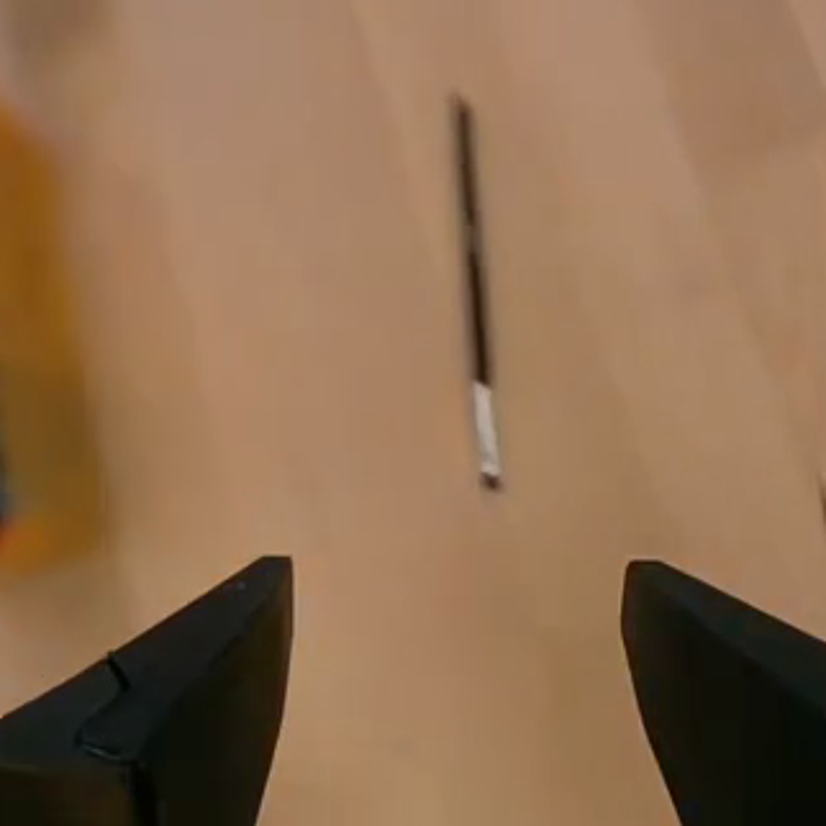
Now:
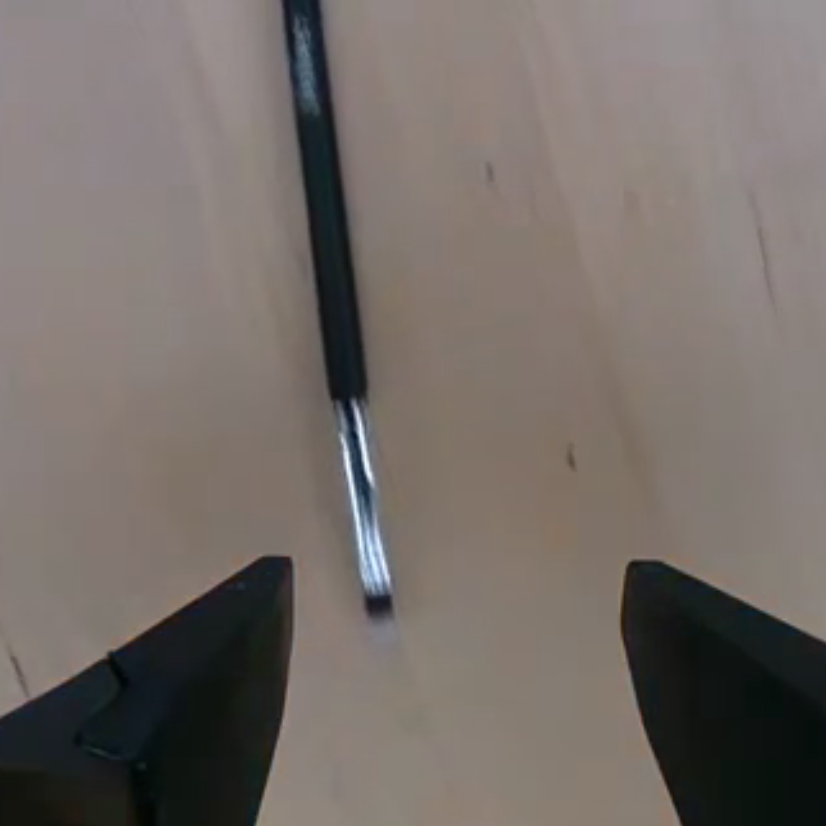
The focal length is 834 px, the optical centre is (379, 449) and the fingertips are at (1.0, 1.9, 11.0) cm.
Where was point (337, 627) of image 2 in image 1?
[466, 493]
